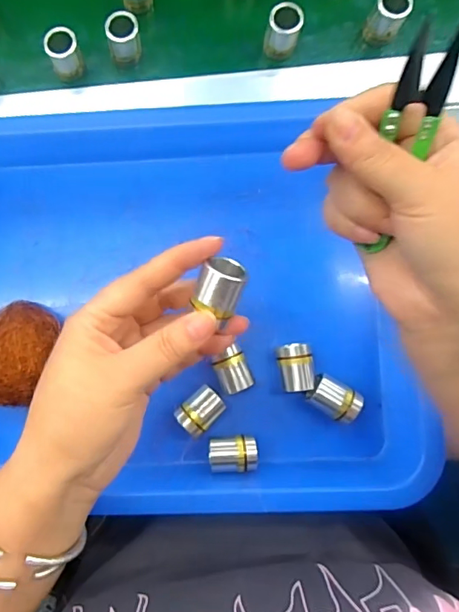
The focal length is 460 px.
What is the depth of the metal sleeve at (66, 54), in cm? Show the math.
Edges: (55, 26), (72, 81)
Real size ~ 4.2 cm
Apparent size = sqrt((72 - 55)**2 + (81 - 26)**2) = 58 px
Distance = focal length * real size / apparent size = 460 * 4.2 / 58 = 33.3 cm
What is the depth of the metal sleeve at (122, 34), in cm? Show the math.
Edges: (119, 10), (126, 65)
Real size ~ 4.1 cm
Apparent size = sqrt((126 - 119)**2 + (65 - 10)**2) = 55 px
Distance = focal length * real size / apparent size = 460 * 4.1 / 55 = 34.3 cm
